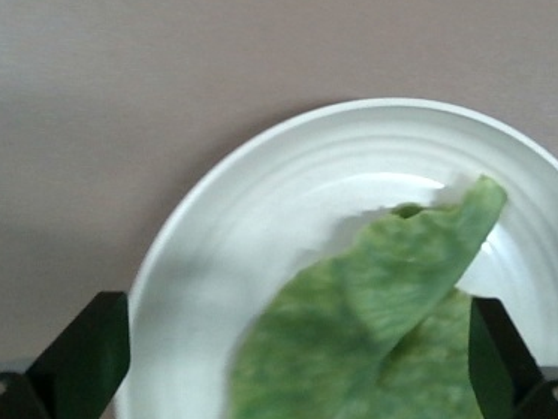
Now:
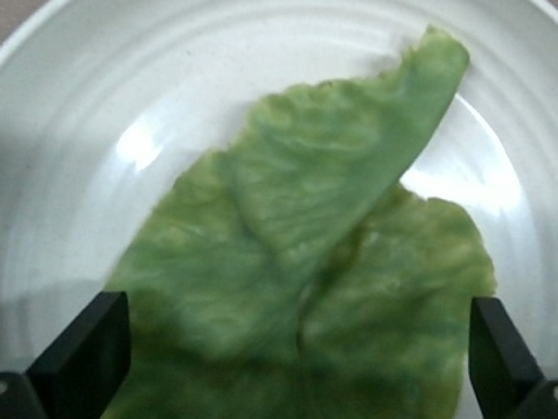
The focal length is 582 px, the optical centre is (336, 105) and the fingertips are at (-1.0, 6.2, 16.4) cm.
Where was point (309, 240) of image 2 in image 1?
[394, 326]
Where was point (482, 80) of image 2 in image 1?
[513, 208]
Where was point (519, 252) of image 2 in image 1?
[528, 331]
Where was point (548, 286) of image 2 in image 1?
[545, 356]
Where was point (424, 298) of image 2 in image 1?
[461, 365]
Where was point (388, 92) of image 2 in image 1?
[450, 221]
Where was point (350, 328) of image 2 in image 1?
[410, 382]
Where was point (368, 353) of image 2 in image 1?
[420, 400]
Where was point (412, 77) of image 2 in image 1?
[467, 212]
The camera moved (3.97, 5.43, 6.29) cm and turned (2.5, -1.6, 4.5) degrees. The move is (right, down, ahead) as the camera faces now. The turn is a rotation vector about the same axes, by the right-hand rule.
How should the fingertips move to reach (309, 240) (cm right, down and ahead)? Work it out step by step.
Same point in image 1: (394, 326)
Lens distortion: small
With the camera's turn undone = (394, 326) rotated by (-2.5, 1.6, -4.5) degrees = (430, 350)
Disparity in x = 430 - 309 = 121 px
Pixels from centre = 430 - 336 = 94 px
Depth = (focal length * move right - pixels from centre * move ahead) / disparity = (582 * 3.97 - 94 * 6.29) / 121 = (2310.54 - 591.26) / 121 = 1719.28 / 121 = 14.2 cm
Right of the camera = (x - centre x) * depth / focal length = (309 - 336) * 14.2 / 582 = -0.7 cm
Down from the camera = (y - centre y) * depth / focal length = (240 - 105) * 14.2 / 582 = 3.3 cm
From the fingertips = (right, down, depth) - fingertips = (-0.7, 3.3, 14.2) - (-1.0, 6.2, 16.4) = (0.3, -2.9, -2.2) cm
If I closed now, would that point be between the fingertips? no
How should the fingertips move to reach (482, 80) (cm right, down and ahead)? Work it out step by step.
Same point in image 1: (513, 208)
Lens distortion: small
With the camera's turn undone = (513, 208) rotated by (-2.5, 1.6, -4.5) degrees = (541, 220)
Disparity in y = 220 - 80 = 140 px
Pixels from centre = 220 - 105 = 115 px
Depth = (focal length * move down - pixels from centre * move ahead) / disparity = (582 * 5.43 - 115 * 6.29) / 140 = (3160.26 - 723.35) / 140 = 2436.91 / 140 = 17.4 cm
Right of the camera = (x - centre x) * depth / focal length = (482 - 336) * 17.4 / 582 = 4.4 cm
Down from the camera = (y - centre y) * depth / focal length = (80 - 105) * 17.4 / 582 = -0.7 cm
From the fingertips = (right, down, depth) - fingertips = (4.4, -0.7, 17.4) - (-1.0, 6.2, 16.4) = (5.4, -6.9, 1.0) cm
If I closed now, would that point be between the fingertips? no
